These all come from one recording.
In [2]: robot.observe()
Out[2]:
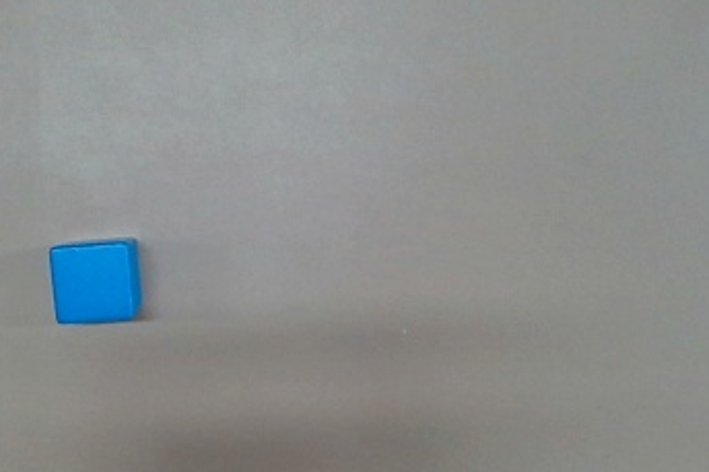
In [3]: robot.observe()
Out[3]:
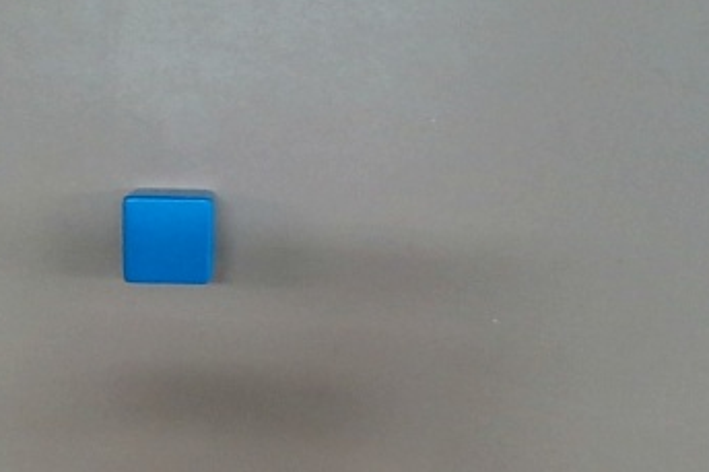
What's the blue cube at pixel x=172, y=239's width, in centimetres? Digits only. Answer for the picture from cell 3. 5.3
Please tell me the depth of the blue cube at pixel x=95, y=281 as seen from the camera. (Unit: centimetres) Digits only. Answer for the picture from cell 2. 50.2
